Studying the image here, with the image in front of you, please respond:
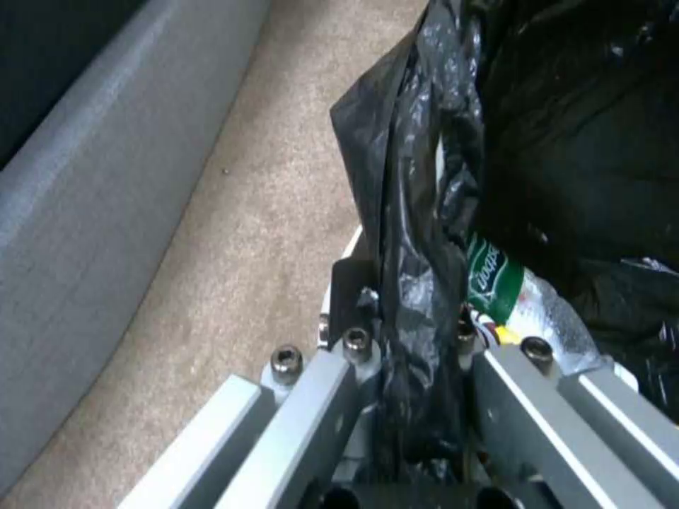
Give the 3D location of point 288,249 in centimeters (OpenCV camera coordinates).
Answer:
(-6.9, -0.8, 47.2)

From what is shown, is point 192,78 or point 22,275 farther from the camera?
point 192,78

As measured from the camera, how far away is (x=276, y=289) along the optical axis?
0.452 metres

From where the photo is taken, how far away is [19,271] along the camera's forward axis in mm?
308

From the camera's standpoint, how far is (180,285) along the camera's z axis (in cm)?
47.1

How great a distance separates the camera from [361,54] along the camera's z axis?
623mm

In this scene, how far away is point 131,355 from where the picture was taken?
438mm

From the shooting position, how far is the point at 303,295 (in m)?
0.445

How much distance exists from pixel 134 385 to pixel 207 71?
341 mm

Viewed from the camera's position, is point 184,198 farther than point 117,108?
Yes

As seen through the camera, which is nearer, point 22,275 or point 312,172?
point 22,275

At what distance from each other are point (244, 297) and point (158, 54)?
244 mm

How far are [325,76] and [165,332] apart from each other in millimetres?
406

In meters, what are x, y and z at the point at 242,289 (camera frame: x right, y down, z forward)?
(-0.127, 0.031, 0.457)

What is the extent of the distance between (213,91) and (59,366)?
1.135 ft

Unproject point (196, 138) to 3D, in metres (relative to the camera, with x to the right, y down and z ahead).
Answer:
(-0.211, -0.134, 0.511)

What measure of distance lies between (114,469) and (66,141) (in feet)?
0.876

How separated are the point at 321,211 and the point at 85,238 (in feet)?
0.910

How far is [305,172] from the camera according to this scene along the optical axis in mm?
521

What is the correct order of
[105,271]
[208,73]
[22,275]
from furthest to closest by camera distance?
[208,73] > [105,271] > [22,275]

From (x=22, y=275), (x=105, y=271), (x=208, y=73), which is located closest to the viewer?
(x=22, y=275)

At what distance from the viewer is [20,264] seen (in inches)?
12.10

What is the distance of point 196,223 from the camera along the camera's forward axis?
1.674 ft
